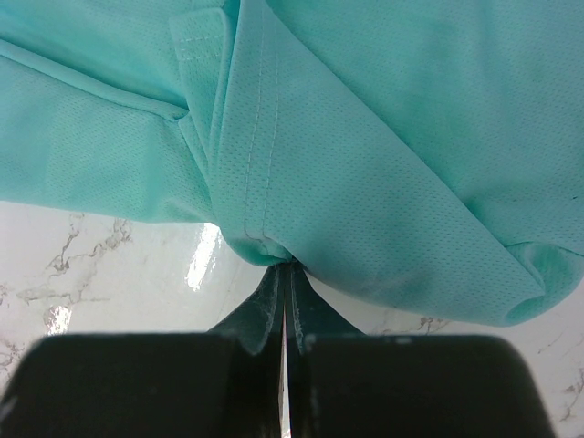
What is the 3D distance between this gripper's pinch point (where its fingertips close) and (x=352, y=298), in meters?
0.03

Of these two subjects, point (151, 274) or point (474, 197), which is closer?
point (474, 197)

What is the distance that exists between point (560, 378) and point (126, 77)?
0.708ft

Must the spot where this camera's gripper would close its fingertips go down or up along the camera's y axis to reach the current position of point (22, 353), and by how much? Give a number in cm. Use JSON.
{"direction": "down", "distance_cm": 5.0}

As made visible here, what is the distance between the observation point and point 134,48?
0.464 ft

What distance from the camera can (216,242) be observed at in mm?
156

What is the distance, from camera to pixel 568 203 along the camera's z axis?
126mm

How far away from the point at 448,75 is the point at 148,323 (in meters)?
0.17

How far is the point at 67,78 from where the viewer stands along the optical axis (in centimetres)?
15.1

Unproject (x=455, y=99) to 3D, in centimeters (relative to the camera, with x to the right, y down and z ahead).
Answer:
(6.0, -4.4, 12.9)

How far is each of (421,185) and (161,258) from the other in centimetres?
11.5

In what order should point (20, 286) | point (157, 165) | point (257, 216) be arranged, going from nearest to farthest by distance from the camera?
1. point (257, 216)
2. point (157, 165)
3. point (20, 286)

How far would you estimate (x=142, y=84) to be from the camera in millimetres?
147

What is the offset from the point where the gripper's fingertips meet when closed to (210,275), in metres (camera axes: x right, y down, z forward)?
(-0.034, 0.004, 0.011)

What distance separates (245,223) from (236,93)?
0.149 feet

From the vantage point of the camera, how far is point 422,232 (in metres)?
0.13

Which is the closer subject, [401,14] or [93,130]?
[401,14]

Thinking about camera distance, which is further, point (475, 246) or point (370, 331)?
point (370, 331)

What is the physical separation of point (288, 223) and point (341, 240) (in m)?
0.02

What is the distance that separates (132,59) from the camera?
0.14 meters

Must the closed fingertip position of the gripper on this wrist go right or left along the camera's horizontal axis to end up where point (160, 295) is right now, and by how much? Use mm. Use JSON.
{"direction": "left", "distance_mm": 59}

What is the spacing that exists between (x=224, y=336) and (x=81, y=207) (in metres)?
0.15

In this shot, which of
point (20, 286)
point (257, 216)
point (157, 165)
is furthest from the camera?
point (20, 286)

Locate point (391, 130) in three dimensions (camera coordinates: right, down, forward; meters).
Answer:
(0.039, -0.034, 0.136)

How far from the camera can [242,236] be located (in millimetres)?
131

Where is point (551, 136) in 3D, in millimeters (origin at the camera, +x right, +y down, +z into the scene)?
(93, -30, 125)

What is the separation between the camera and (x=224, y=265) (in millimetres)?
158
